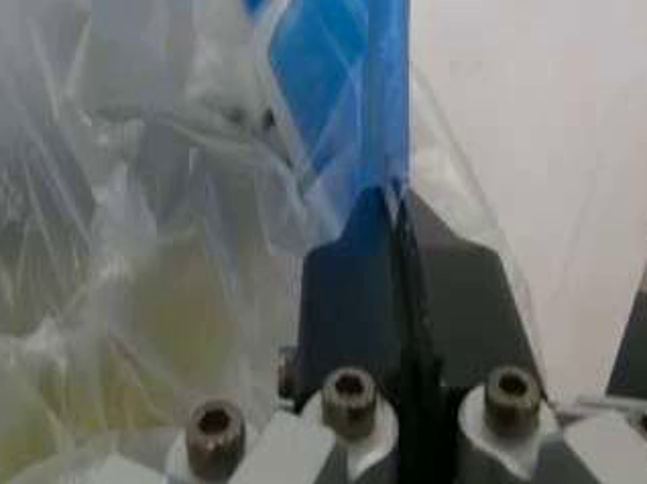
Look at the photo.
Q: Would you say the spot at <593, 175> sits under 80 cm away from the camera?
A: yes
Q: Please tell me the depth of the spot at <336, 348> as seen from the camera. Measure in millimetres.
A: 100
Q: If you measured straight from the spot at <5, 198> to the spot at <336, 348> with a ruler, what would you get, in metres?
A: 0.178
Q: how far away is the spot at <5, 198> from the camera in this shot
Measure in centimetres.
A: 23.4
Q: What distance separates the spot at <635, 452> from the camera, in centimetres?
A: 7.3
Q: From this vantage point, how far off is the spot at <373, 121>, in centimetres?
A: 13.7
